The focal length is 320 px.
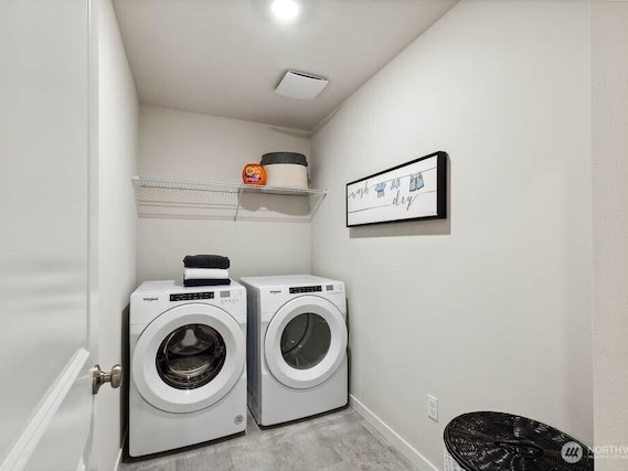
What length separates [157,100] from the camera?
2.59 metres

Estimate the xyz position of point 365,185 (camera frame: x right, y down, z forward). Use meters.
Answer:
(0.35, -0.34, 2.19)

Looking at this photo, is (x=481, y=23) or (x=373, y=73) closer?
(x=481, y=23)

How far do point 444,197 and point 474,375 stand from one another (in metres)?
0.85

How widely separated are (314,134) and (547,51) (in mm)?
2205

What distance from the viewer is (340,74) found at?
2.18 m

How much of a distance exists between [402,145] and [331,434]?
1.88 metres

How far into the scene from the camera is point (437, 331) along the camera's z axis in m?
1.68

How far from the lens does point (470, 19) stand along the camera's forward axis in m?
1.49

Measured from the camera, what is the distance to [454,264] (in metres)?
1.58

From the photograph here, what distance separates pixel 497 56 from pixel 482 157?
0.42m

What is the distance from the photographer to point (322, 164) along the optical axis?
2964mm

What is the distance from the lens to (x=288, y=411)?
2185mm

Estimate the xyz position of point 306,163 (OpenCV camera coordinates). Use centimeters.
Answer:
(-7, -64, 287)

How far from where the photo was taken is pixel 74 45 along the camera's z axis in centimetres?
62

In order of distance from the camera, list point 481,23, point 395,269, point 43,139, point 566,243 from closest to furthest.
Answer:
point 43,139
point 566,243
point 481,23
point 395,269

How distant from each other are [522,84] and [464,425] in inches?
51.6

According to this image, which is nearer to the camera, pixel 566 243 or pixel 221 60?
pixel 566 243

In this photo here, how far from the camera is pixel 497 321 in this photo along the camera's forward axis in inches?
54.0

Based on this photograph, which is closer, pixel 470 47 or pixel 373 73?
pixel 470 47

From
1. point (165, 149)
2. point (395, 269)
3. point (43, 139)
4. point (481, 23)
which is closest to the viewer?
point (43, 139)

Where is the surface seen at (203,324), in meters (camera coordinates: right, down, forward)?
(-0.70, 0.56, 2.05)

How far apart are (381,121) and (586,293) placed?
149 cm
